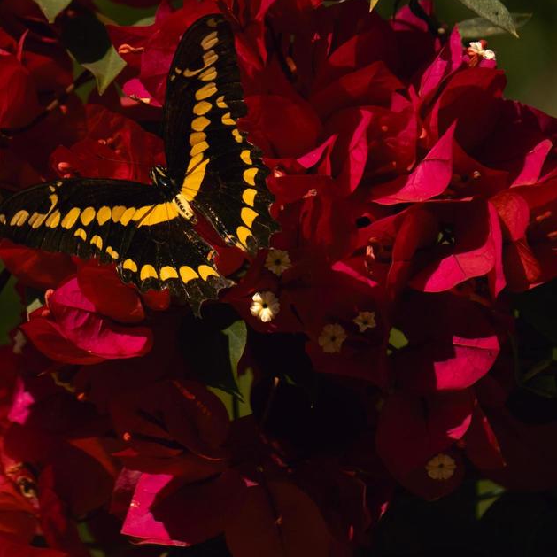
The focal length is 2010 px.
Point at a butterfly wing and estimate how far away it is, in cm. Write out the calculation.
Location: (215, 137)
Opposite edges: (191, 26), (243, 249)
Size in the image = sqrt((243 - 191)^2 + (249 - 26)^2) = 229 px
Physical size: about 7.7 cm
Distance from the camera = focal length * physical size / size in the image = 2010 * 7.7 / 229 = 67.6 cm
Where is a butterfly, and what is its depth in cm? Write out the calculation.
Location: (174, 187)
Opposite edges: (96, 257), (243, 104)
Size in the image = sqrt((243 - 96)^2 + (257 - 104)^2) = 212 px
Physical size: about 7.1 cm
Distance from the camera = focal length * physical size / size in the image = 2010 * 7.1 / 212 = 67.3 cm
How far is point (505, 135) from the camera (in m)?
0.68
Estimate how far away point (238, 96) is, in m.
0.67
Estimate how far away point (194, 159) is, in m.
0.68
